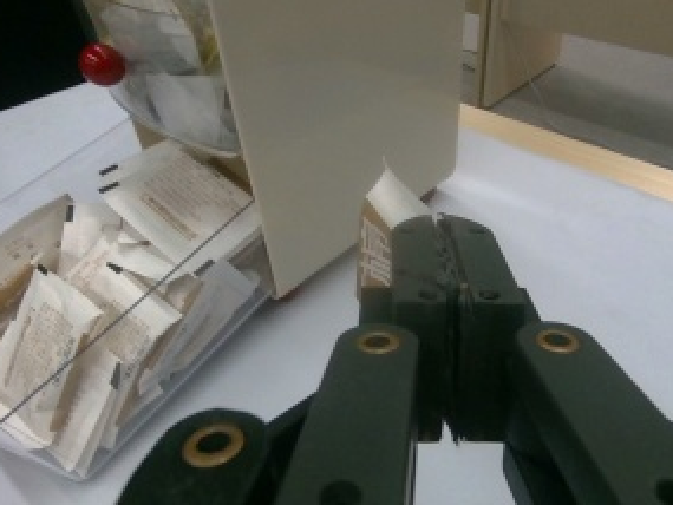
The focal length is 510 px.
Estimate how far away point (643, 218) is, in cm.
34.0
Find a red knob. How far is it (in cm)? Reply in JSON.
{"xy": [100, 62], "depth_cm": 21.0}
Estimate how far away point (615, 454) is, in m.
0.051
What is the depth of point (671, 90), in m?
1.981
